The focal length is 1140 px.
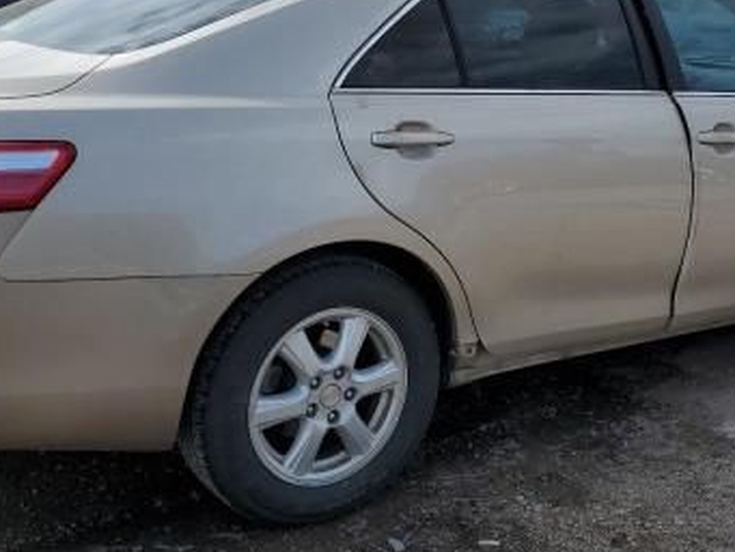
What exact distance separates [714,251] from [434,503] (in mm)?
1262

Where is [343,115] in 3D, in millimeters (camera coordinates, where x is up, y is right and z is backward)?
(407, -60, -2871)

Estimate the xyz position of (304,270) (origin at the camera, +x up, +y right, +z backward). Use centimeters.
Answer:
(1, -15, -284)

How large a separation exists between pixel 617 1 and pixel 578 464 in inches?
57.1

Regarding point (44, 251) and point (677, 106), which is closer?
point (44, 251)

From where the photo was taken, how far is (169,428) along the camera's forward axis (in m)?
2.79

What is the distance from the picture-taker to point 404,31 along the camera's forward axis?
3041mm

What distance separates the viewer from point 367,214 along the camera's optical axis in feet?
9.39

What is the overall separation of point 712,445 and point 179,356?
182 cm

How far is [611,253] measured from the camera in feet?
11.1

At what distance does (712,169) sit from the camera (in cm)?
357

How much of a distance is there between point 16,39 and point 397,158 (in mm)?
1106

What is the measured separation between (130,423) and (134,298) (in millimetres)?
326

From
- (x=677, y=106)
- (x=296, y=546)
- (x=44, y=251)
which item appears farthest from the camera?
(x=677, y=106)

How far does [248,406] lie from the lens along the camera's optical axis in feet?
9.31

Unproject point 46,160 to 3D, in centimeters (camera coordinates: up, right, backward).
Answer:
(25, -70, -251)

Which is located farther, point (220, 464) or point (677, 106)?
point (677, 106)

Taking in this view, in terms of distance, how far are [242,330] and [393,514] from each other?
0.74 meters

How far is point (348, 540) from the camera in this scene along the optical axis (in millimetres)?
3019

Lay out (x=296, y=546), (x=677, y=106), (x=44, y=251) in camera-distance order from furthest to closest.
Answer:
(x=677, y=106), (x=296, y=546), (x=44, y=251)

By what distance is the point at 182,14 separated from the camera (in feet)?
9.77

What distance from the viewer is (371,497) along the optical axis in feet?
10.4

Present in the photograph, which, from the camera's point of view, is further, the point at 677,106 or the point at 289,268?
the point at 677,106
